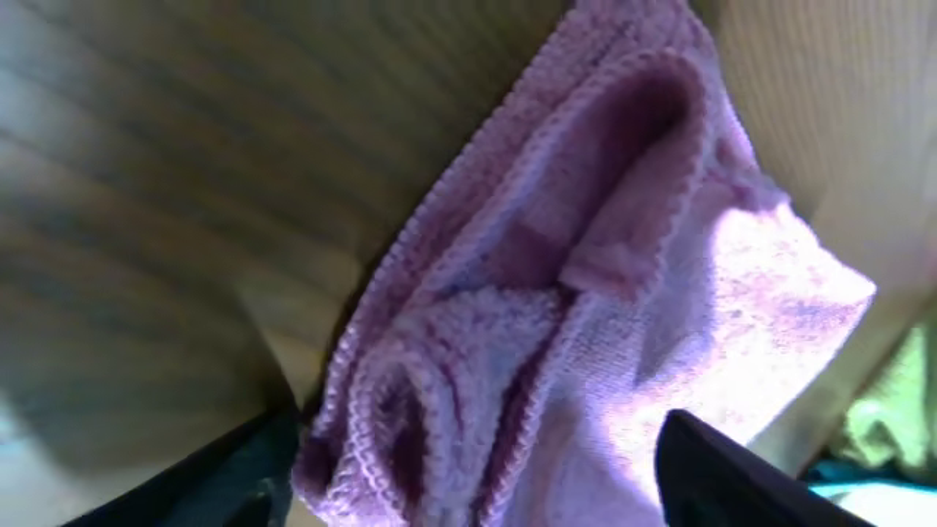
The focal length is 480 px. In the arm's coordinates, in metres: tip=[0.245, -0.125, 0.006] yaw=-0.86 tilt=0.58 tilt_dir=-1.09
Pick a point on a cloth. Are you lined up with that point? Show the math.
Cloth: pixel (587, 306)
Spot straight below the gripper: (467, 433)
Gap right in the image ≈ 0.021 m
Gap up in the image ≈ 0.028 m
Image right, in the arm's axes = (cos(yaw), sin(yaw)) = (cos(-0.86), sin(-0.86)) = (0.652, -0.758)
Image up, in the arm's axes = (-sin(yaw), cos(yaw)) = (0.758, 0.652)
Move = gap right · image right + gap up · image up = 0.021 · (0.652, -0.758) + 0.028 · (0.758, 0.652) = (0.035, 0.002) m
New position = tip + move = (0.245, -0.125) + (0.035, 0.002) = (0.280, -0.123) m
Distance to move = √(0.035² + 0.002²) = 0.035 m
Lined up (within 0.02 m)? 0.035 ≥ 0.02, so no
